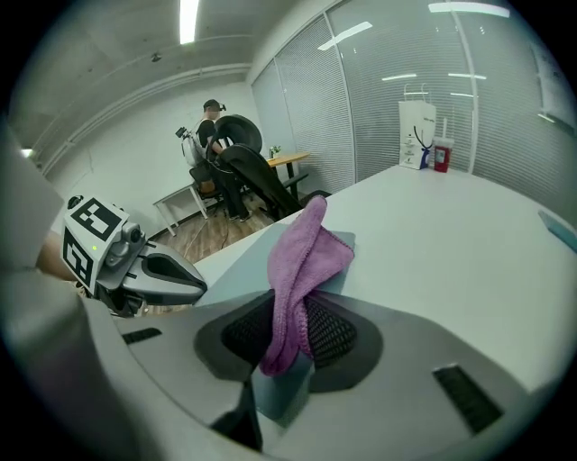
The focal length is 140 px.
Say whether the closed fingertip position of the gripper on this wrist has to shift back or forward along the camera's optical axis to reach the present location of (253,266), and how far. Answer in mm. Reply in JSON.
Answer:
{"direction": "forward", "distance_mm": 73}

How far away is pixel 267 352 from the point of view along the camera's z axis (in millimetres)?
89

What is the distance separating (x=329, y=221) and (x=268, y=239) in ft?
0.39

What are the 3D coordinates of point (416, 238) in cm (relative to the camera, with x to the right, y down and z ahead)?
(19.3, 1.6, 16.6)

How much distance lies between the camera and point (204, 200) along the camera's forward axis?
266.3 centimetres

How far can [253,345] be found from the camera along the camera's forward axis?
0.07m

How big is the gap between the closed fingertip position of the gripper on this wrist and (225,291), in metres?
0.09

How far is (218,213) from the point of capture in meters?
2.49

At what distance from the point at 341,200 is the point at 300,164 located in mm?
2096

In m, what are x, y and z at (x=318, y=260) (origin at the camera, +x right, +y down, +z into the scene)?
(0.022, 0.026, 0.106)

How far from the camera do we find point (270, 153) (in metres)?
1.76

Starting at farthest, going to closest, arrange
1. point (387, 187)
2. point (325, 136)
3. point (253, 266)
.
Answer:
1. point (325, 136)
2. point (387, 187)
3. point (253, 266)

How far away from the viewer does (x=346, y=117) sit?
116.2 cm

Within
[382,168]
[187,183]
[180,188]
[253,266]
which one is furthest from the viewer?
[187,183]

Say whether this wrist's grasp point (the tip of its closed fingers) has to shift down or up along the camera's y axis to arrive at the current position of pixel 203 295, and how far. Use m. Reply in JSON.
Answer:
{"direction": "down", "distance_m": 0.036}

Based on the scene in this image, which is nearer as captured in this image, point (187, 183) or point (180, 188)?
point (180, 188)

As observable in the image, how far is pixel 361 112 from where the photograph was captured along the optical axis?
1.00 m

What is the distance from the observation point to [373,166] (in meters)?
1.22

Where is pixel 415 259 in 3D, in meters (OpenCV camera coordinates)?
(0.162, 0.042, 0.139)

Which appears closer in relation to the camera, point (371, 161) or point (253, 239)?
point (253, 239)

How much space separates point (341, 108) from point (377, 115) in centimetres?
42.7

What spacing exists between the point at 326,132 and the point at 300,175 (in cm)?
92.5

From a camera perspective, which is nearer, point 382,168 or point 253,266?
point 253,266

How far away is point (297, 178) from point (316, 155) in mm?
1064

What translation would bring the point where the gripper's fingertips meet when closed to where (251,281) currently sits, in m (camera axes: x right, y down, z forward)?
(-0.041, 0.014, 0.053)

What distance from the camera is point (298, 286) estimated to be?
0.10m
